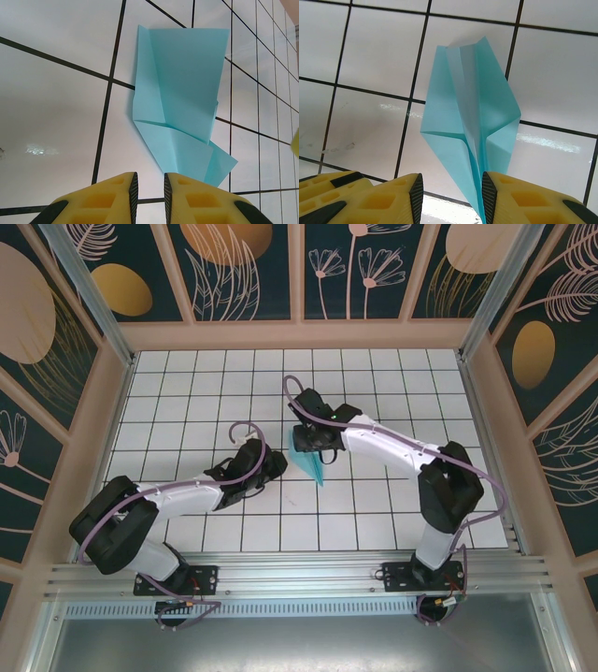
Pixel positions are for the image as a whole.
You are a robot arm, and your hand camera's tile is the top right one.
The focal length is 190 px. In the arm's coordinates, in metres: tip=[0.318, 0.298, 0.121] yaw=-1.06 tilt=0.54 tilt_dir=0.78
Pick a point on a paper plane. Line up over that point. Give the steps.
Paper plane: pixel (469, 116)
Going straight down, the gripper lands at: (467, 152)
Offset right in the picture ≈ 0.004 m
Offset up in the picture ≈ 0.037 m
Picture right, in the arm's axes = (cos(yaw), sin(yaw)) = (cos(-1.06), sin(-1.06)) = (0.489, -0.872)
Picture up, in the arm's axes = (-sin(yaw), cos(yaw)) = (0.872, 0.489)
Move = offset right * picture right + offset up * picture up = 0.004 * (0.489, -0.872) + 0.037 * (0.872, 0.489) = (0.034, 0.015) m
Goal = tip + move = (0.318, 0.298) + (0.034, 0.015) = (0.352, 0.313) m
Length of the move = sqrt(0.034^2 + 0.015^2) = 0.037 m
Lined up before the move (within 0.02 m)? 0.037 >= 0.02, so no
